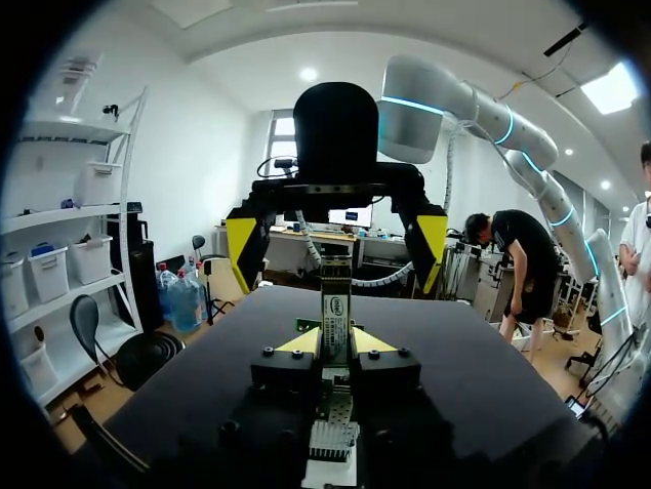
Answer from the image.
Seen from the camera, which is farther off, the dark worktop @ [490, 376] or the spot at [251, 330]?
(A) the spot at [251, 330]
(B) the dark worktop @ [490, 376]

A

What's the camera's distance to the spot at [301, 192]?
(A) 170 mm
(B) 93 mm

A

From the camera's point of view, which is nearer: the spot at [497, 358] or the spot at [443, 144]?
(A) the spot at [443, 144]
(B) the spot at [497, 358]

B

What's the front-to-back distance from the spot at [511, 274] to the spot at [216, 206], relative to the camera?
(A) 13315 mm
(B) 6133 mm
(C) 1302 mm
(D) 2825 mm

C

How much distance separates the camera from the spot at [347, 336]?
(A) 114 mm
(B) 56 mm
(C) 28 mm

A

